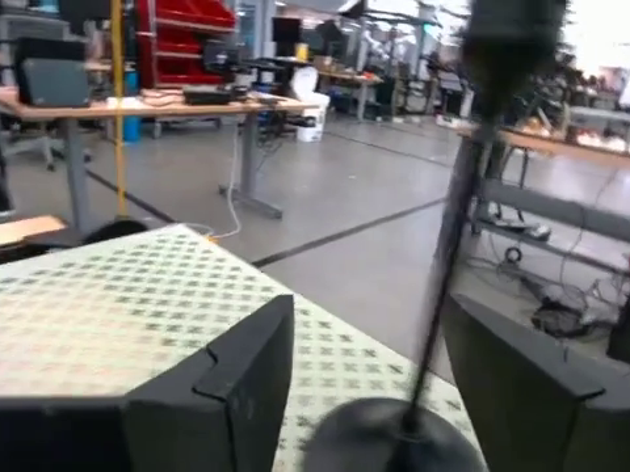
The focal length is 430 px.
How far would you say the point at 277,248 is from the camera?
99.24 inches

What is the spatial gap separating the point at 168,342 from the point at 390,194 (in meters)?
3.535

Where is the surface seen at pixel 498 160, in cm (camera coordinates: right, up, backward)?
(115.6, 47.7, -262.9)

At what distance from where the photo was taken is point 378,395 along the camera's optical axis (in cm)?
19.4

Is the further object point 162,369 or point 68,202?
point 68,202

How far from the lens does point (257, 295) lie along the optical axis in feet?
0.852

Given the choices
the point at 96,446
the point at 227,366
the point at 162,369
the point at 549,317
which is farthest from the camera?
the point at 549,317

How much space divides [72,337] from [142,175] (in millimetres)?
3612

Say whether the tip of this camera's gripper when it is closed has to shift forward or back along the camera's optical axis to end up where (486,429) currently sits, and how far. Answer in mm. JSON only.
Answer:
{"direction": "back", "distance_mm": 26}

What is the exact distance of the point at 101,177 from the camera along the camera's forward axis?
3.385 meters

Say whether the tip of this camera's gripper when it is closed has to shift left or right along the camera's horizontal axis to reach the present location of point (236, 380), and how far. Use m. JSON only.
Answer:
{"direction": "left", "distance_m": 0.025}

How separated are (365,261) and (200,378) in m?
2.462

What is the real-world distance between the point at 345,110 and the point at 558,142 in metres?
4.526

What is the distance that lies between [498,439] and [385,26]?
6.462m

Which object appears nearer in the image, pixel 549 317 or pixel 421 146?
pixel 549 317

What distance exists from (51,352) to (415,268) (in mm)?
2380

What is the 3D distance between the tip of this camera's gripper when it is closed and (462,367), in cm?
2.7

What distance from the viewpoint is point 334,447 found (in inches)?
5.92

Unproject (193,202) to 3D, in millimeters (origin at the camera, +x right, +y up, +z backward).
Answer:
(-876, 243, -3085)

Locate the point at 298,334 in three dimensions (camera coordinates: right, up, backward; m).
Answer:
(-0.009, -0.054, -0.229)

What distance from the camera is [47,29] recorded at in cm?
325.2

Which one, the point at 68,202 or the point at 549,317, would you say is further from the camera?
the point at 68,202

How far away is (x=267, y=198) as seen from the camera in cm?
325.6

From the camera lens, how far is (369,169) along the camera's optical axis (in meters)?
4.346

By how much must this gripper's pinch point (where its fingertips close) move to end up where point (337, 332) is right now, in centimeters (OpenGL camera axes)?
(-0.1, -3.5, -12.6)

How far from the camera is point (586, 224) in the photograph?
2.032 meters

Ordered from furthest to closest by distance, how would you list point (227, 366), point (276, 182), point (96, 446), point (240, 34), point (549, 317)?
point (240, 34)
point (276, 182)
point (549, 317)
point (227, 366)
point (96, 446)
